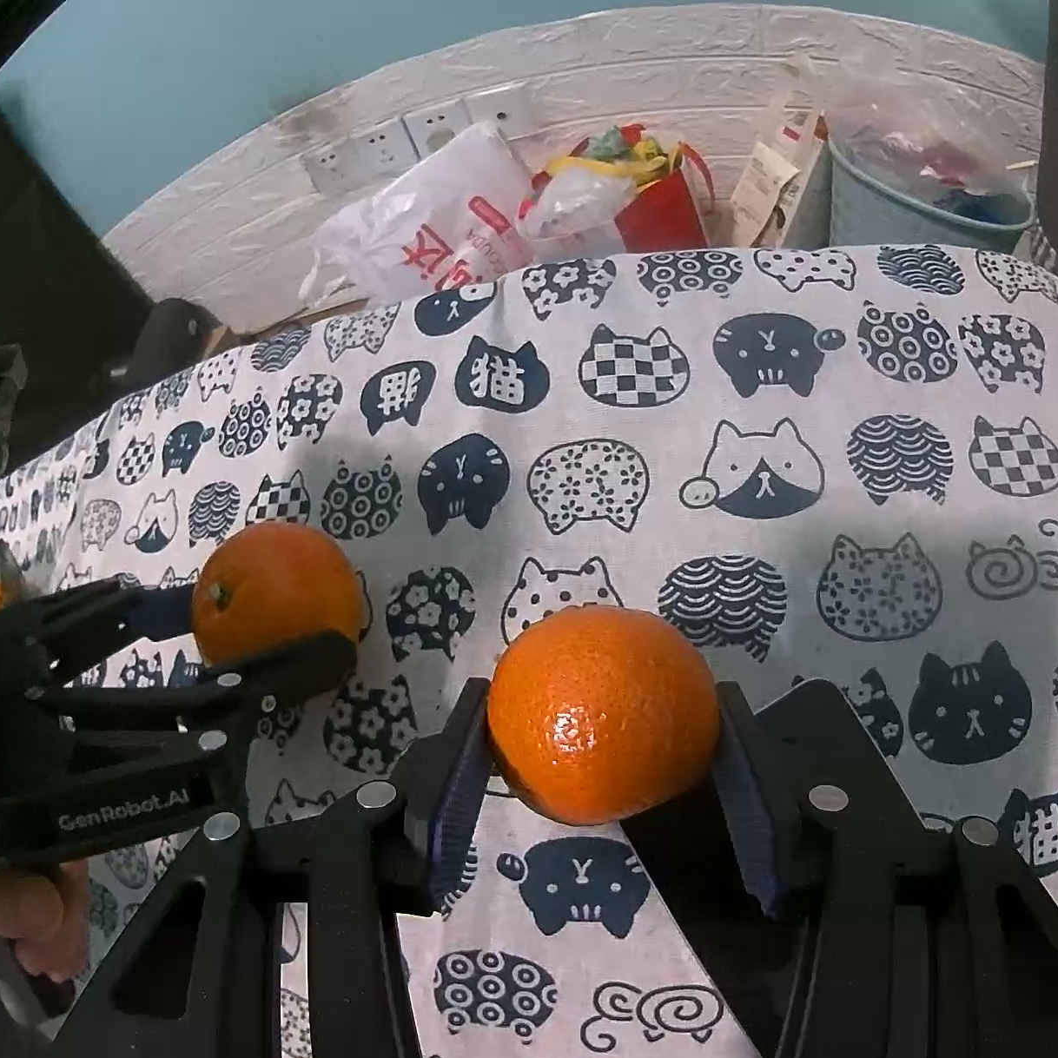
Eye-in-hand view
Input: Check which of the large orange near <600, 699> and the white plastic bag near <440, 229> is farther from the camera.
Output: The white plastic bag
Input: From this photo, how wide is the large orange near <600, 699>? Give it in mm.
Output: Approx. 44 millimeters
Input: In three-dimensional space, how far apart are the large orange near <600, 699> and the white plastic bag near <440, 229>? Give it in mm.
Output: Approx. 626 millimeters
